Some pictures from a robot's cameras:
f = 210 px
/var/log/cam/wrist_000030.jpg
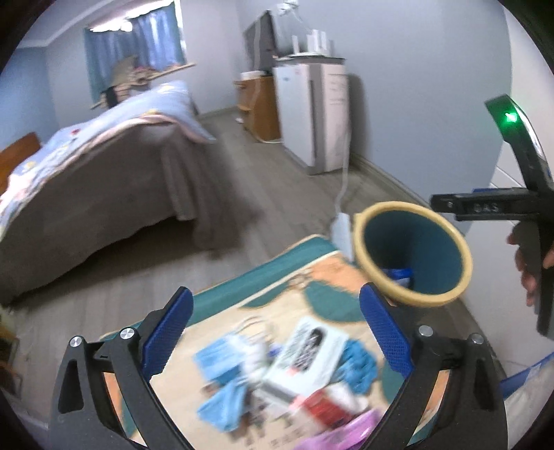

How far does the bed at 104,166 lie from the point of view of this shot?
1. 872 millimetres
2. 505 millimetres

2

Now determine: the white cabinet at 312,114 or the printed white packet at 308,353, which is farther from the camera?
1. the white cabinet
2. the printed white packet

1

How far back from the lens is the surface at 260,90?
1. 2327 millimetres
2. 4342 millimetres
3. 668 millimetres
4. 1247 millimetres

4

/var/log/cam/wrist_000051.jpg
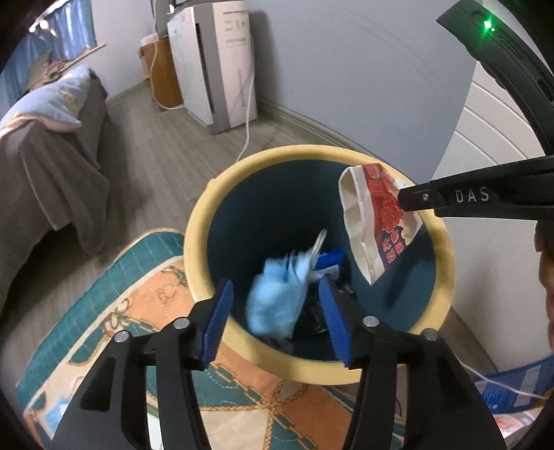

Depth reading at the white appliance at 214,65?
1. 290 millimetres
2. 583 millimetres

2

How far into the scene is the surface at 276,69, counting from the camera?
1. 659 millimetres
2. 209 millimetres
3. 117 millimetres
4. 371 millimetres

1

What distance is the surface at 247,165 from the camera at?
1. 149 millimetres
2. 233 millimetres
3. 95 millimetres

2

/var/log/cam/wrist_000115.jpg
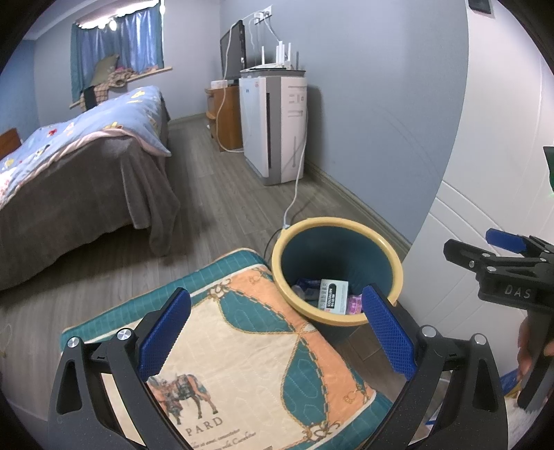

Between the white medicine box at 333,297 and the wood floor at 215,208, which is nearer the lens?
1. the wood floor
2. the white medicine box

2

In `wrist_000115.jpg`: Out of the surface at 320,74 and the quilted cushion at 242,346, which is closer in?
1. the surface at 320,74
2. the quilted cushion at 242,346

2

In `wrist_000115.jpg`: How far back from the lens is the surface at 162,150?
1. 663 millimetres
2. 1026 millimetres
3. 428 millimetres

1

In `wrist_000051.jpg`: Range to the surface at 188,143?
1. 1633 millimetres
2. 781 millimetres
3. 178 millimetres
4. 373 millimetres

2

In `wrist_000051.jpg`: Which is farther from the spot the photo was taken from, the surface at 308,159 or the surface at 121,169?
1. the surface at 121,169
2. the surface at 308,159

1

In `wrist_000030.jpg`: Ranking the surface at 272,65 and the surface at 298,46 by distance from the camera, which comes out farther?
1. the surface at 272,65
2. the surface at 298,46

1

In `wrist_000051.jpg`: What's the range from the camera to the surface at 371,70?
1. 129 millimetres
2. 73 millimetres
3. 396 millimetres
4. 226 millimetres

3

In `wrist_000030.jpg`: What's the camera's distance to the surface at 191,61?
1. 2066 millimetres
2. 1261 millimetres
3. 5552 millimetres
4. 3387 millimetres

1

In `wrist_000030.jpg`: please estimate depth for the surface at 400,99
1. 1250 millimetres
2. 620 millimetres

2

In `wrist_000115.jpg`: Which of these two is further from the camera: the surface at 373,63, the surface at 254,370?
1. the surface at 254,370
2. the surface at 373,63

2

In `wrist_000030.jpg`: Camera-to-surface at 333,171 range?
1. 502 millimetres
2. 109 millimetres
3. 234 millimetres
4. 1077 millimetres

4

